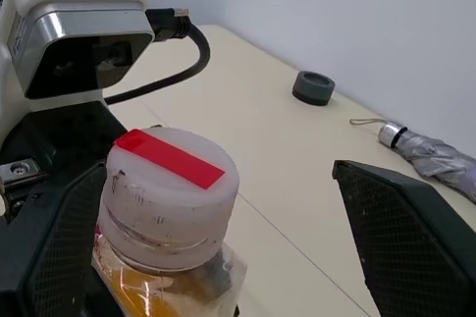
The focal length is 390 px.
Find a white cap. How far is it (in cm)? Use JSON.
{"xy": [165, 222], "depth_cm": 10.9}
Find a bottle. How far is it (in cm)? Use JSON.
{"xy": [163, 259], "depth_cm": 11.5}
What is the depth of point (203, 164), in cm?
12.3
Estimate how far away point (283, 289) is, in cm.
30.8
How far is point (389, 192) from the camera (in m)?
0.08
